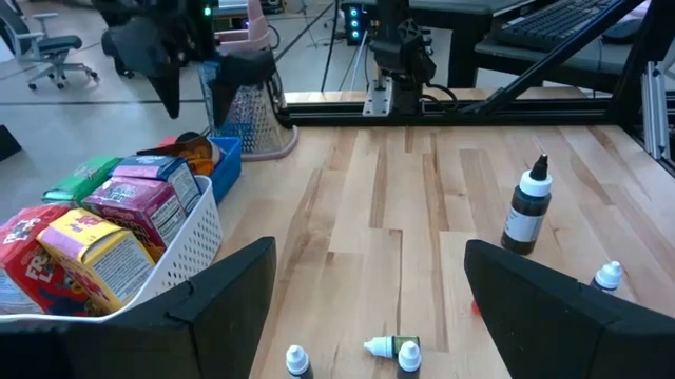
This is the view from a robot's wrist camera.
The label seen at (523, 225) sits 30.8 cm from the gripper's fingertips.
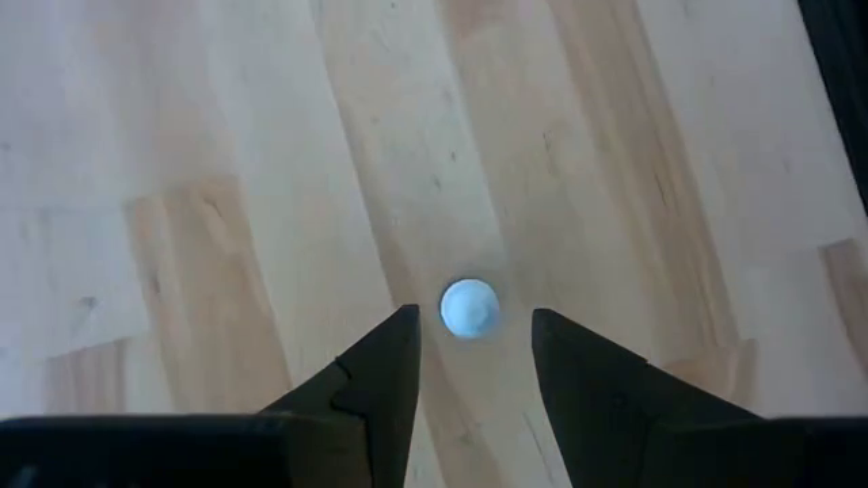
The white cap sits 2.2 cm from the gripper's fingertips.
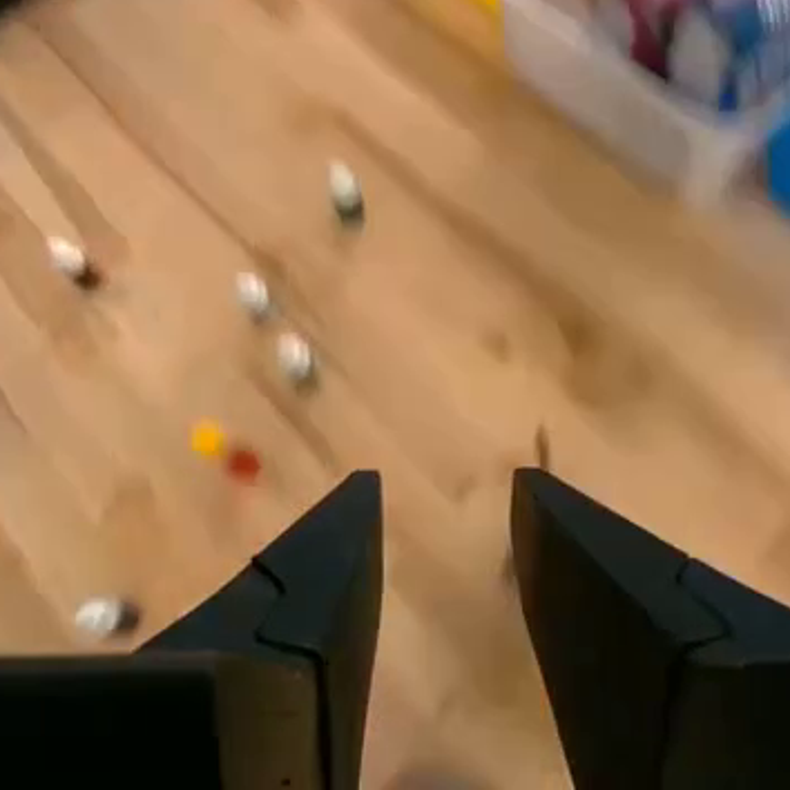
The white bin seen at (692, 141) sits 35.5 cm from the gripper's fingertips.
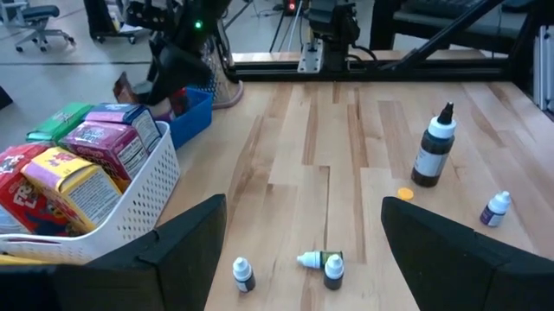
The blue bin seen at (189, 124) sits 41.9 cm from the gripper's fingertips.
